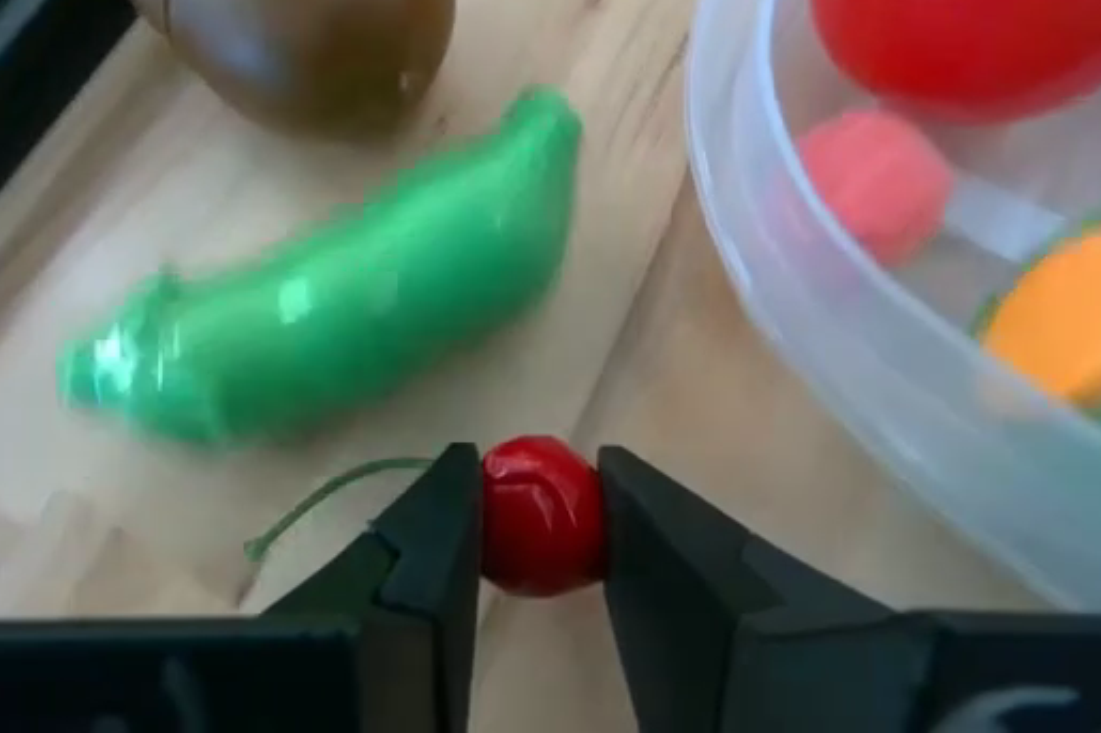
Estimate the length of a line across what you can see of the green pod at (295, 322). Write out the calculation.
True size ≈ 8.6 cm
Edge pixels: (112, 412), (573, 187)
Size in pixels = sqrt((573 - 112)^2 + (412 - 187)^2) = 513 px
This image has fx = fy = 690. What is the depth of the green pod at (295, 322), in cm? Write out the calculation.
Depth = focal length * true size / size in pixels = 690 * 8.6 / 513 = 11.6 cm
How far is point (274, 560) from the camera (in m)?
0.124
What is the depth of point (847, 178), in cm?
10.4
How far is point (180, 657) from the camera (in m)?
0.035
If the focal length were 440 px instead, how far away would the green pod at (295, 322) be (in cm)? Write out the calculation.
Depth = focal length * true size / size in pixels = 440 * 8.6 / 513 = 7.4 cm
